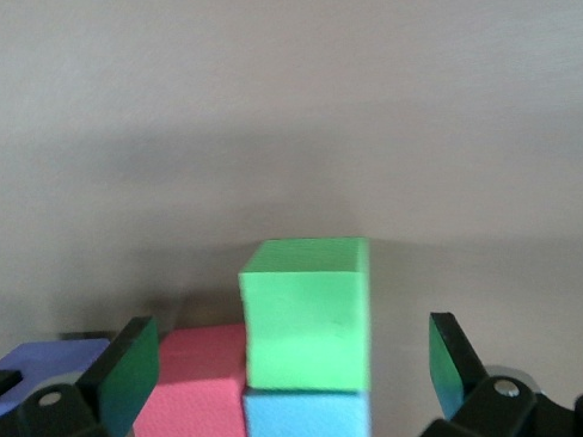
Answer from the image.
The sideways and vertical offset from the gripper's axis to the blue block at (304, 416) is zero centimetres to the right and eight centimetres down.
The blue block at (304, 416) lies ahead of the gripper tips, along the gripper axis, by five centimetres.
The distance from the fingertips to the green block at (306, 311) is six centimetres.
